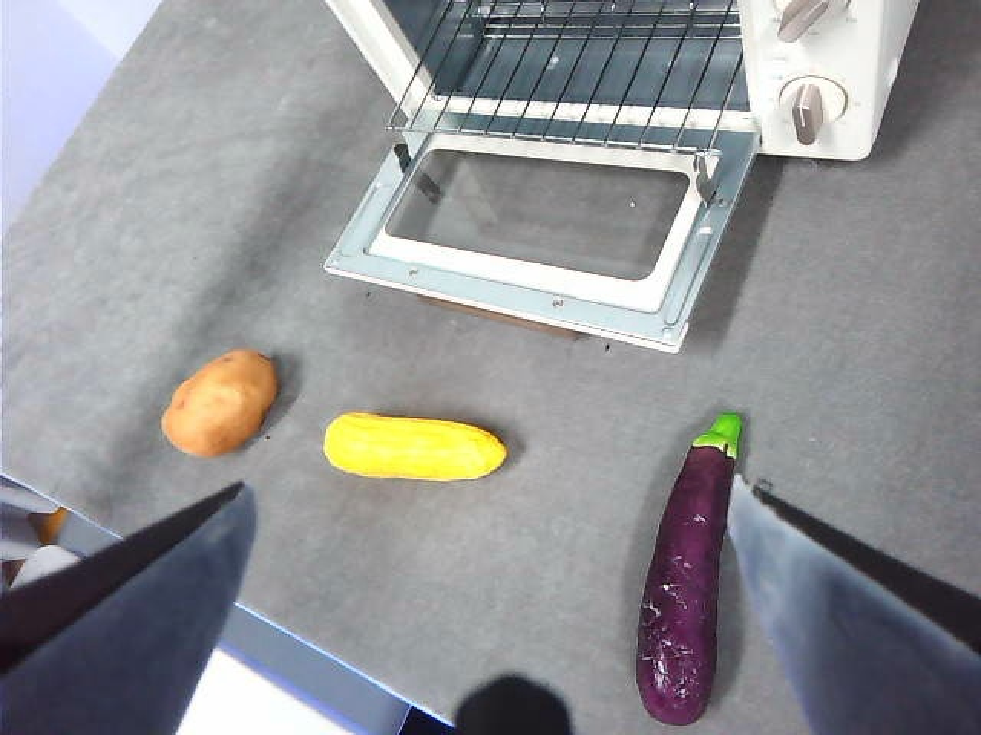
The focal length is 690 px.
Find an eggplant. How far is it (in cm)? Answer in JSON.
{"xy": [676, 628], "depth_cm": 34.9}
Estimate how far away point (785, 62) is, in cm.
37.7
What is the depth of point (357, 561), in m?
0.47
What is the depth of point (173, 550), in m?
0.10
